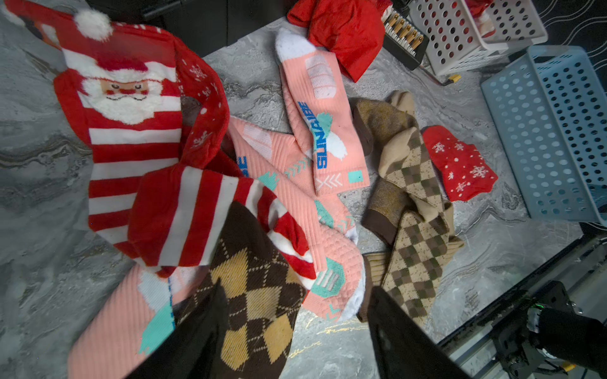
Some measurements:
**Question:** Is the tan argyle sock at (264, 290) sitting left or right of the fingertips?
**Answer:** left

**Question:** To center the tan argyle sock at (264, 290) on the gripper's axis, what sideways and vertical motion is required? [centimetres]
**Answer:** 2.9 cm left; 6.8 cm down

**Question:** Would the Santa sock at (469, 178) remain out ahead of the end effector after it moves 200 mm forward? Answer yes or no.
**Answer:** yes

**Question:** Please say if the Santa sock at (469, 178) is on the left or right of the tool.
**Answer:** right

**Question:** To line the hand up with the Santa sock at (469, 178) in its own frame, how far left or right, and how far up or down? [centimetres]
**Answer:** 27.3 cm right; 6.4 cm down

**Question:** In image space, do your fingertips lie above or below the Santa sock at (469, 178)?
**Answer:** below

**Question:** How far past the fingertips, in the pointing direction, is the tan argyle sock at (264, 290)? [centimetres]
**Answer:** about 5.6 cm

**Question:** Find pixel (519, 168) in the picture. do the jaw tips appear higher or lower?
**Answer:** lower

